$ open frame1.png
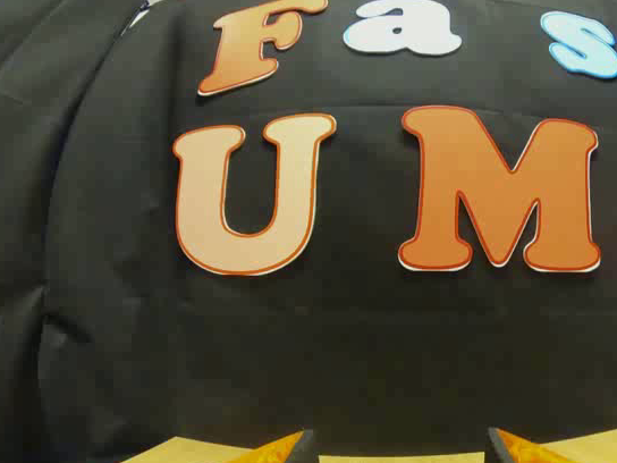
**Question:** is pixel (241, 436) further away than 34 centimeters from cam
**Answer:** Yes

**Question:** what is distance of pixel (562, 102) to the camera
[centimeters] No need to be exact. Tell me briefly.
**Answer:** Around 62 centimeters.

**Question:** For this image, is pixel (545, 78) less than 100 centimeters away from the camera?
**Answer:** Yes

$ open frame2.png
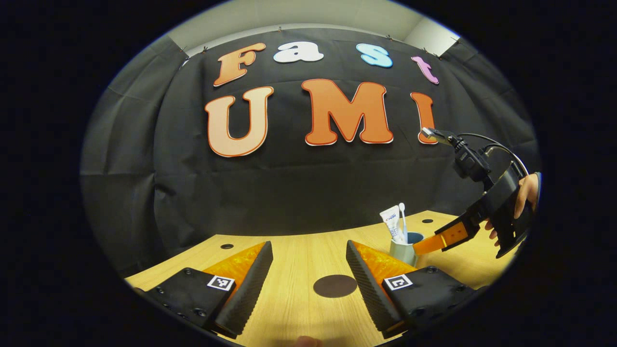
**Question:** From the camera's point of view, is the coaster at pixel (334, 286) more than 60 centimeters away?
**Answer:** No

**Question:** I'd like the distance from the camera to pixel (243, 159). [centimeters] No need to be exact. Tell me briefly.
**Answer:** Close to 58 centimeters.

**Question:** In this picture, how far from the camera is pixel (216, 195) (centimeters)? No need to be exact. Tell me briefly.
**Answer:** It's 59 centimeters away.

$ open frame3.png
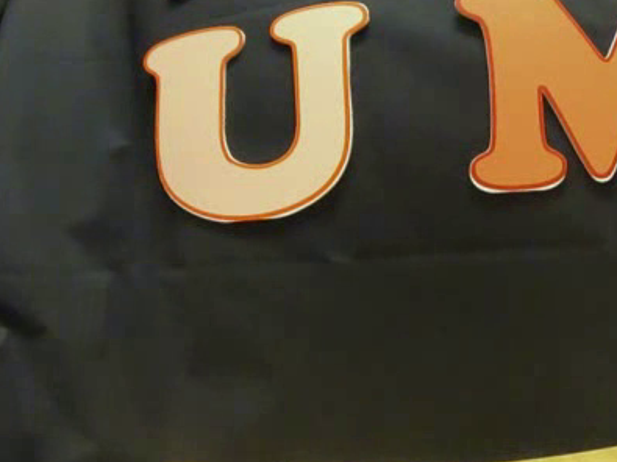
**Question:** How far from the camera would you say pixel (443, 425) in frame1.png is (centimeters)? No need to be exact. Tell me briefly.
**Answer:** It's about 57 centimeters away.

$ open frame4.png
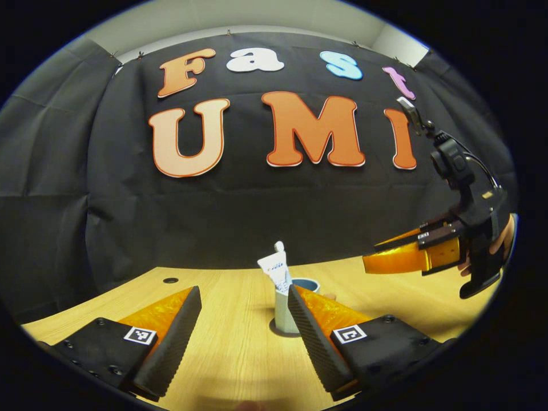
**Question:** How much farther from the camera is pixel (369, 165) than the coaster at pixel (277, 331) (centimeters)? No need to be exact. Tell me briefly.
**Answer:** Roughly 38 centimeters.

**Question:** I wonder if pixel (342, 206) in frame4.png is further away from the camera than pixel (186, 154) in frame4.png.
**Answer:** Yes

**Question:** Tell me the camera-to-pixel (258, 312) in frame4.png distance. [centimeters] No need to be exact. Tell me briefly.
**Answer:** Roughly 36 centimeters.

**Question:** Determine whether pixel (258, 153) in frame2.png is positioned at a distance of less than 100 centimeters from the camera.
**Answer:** Yes

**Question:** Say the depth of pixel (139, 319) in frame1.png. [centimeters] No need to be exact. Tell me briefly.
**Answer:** The depth is 75 centimeters.

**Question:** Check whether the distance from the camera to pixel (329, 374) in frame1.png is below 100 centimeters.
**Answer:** Yes

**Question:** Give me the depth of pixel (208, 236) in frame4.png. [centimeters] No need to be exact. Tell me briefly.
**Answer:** That's 63 centimeters.

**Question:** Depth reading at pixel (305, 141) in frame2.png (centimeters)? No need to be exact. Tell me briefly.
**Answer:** I'd say 58 centimeters.

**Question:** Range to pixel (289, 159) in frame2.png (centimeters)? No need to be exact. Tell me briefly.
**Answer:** About 59 centimeters.

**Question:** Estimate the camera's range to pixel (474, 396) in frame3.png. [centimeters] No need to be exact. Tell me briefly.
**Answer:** It's 59 centimeters away.

